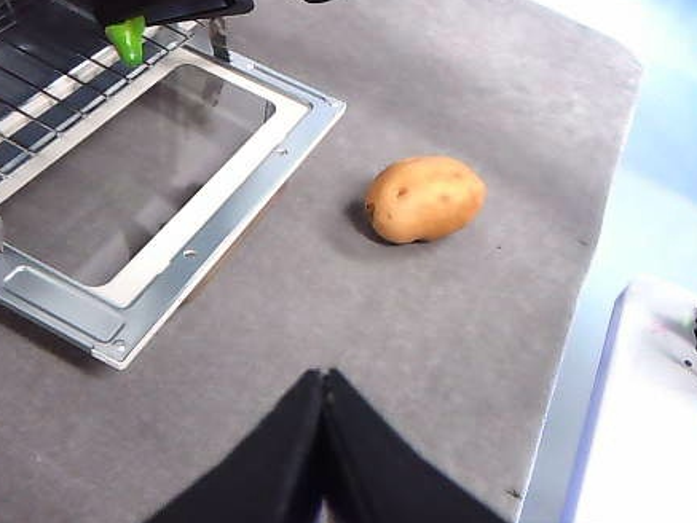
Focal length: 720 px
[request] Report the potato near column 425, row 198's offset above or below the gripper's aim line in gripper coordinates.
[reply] down by 7.7 cm
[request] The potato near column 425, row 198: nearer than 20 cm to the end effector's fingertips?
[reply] no
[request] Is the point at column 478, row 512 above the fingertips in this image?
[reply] no
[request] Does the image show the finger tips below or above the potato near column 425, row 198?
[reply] below
